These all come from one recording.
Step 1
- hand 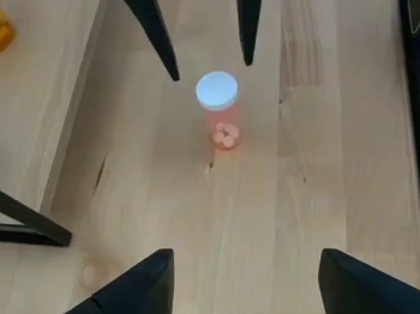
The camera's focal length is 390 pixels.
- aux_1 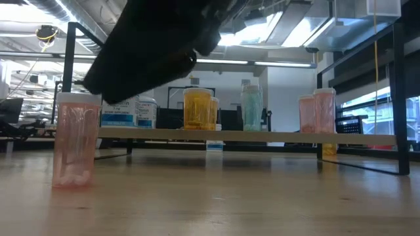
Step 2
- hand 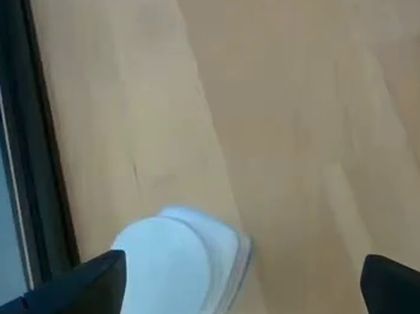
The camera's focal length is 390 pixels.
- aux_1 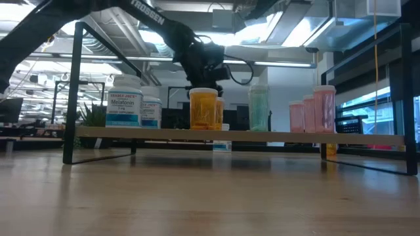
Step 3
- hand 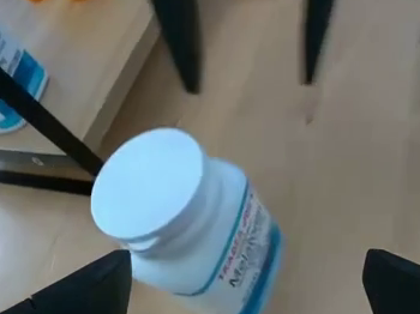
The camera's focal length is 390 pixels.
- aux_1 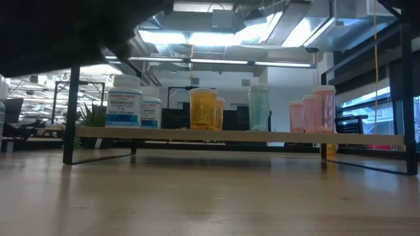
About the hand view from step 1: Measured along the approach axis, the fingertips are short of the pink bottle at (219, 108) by 154 millimetres.
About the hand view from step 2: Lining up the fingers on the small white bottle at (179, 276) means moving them 20 millimetres left and 12 millimetres down.
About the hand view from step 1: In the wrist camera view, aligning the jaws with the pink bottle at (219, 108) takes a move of 5 millimetres left and 28 millimetres up.
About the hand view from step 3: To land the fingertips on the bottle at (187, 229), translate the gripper 16 millimetres left, 10 millimetres up and 6 millimetres forward.
